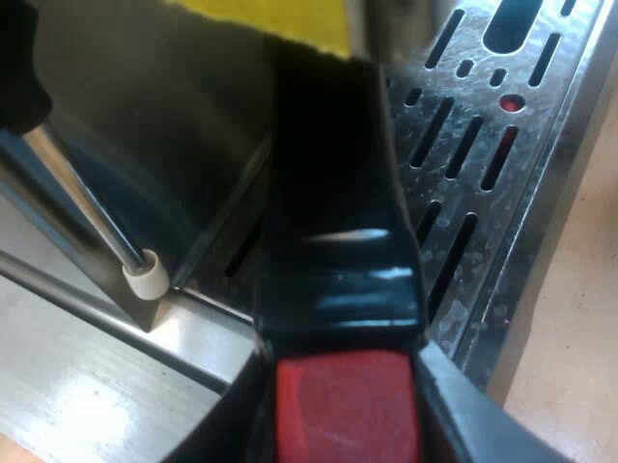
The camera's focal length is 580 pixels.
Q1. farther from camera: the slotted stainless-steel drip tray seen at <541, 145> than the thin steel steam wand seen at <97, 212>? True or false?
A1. true

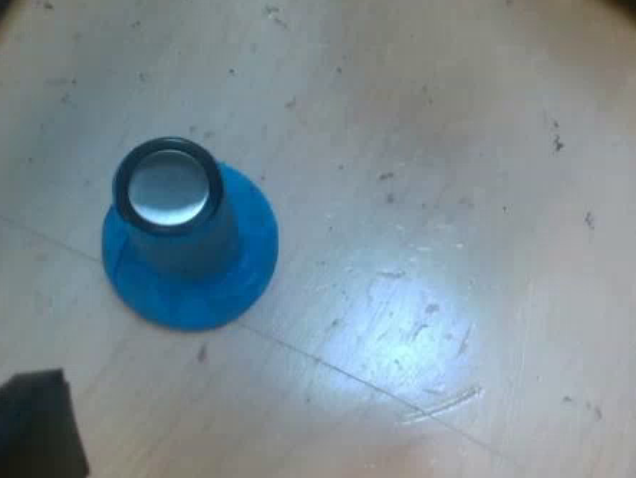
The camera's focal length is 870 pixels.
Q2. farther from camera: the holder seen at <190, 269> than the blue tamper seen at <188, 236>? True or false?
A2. true

